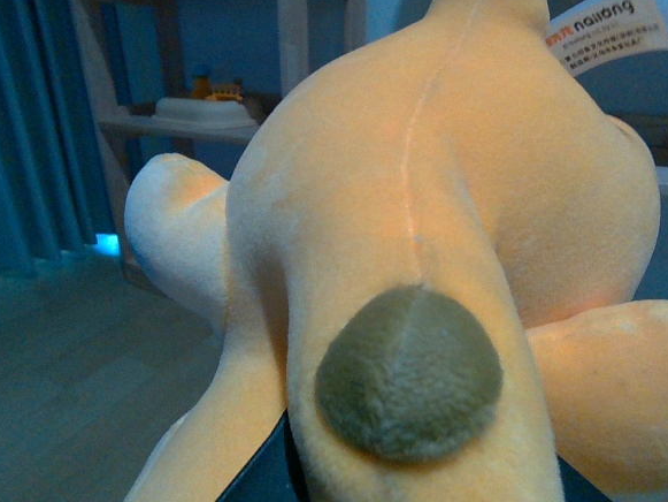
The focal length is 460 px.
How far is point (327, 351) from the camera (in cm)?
6.7
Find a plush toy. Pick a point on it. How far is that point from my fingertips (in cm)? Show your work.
Where the fingertips would meet: at (379, 333), depth: about 10.0 cm
Plush toy: at (436, 180), depth: about 8.3 cm
Forward = object depth - fingertip depth = 8.3 - 10.0 = -1.7 cm
Right of the fingertips: about 0.9 cm
Down from the fingertips: about -3.2 cm
Distance = sqrt(forward^2 + right^2 + down^2) = sqrt((-1.7)^2 + 0.9^2 + (-3.2)^2) = 3.7 cm
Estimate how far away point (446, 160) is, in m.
0.090
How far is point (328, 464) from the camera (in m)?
0.060
